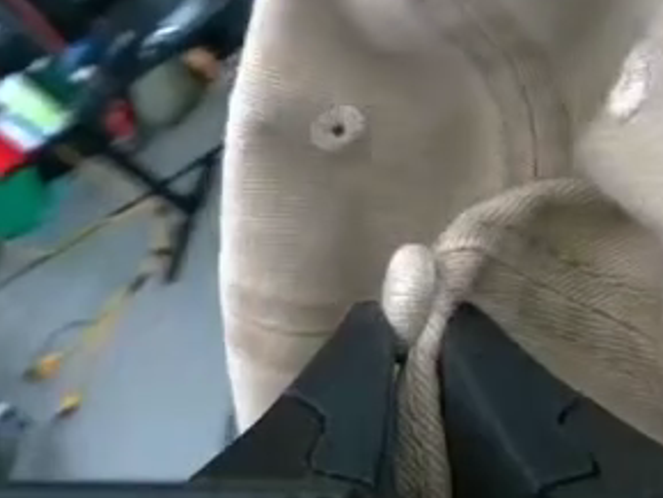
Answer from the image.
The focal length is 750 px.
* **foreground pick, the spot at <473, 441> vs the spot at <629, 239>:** spot at <473, 441>
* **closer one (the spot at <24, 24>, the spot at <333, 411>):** spot at <333, 411>
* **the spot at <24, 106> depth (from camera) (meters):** 2.45
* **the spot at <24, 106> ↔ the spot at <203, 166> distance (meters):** 1.14
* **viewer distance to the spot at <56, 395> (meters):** 3.17
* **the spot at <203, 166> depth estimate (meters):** 3.51
